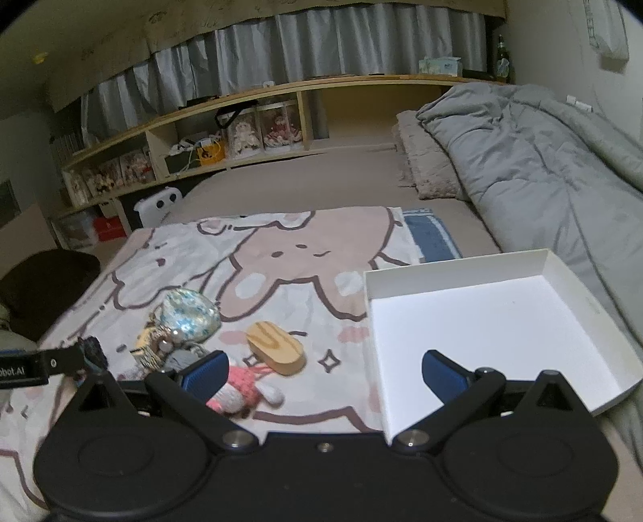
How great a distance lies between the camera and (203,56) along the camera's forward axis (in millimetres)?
1104

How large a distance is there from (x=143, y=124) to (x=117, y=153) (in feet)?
1.341

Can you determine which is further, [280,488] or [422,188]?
[422,188]

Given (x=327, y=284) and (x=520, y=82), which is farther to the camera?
(x=520, y=82)

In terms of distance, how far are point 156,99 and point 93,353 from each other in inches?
59.89

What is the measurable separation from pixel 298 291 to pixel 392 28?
52.32 inches

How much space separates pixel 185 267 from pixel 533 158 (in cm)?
81.5

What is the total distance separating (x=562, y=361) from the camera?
282 millimetres

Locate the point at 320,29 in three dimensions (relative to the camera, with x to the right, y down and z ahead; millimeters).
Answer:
(-36, -1144, 1021)

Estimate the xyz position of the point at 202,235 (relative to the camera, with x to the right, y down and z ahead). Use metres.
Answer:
(-0.301, -0.102, 0.663)

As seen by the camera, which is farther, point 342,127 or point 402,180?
point 342,127

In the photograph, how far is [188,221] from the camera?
30.24 inches

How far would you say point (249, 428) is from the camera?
28.9cm

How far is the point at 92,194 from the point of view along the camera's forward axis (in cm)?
128.2

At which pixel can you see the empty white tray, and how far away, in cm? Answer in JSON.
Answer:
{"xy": [454, 276], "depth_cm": 41.4}

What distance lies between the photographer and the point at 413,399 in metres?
0.295

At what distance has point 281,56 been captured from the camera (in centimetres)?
111.8

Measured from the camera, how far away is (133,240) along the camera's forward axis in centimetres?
68.1
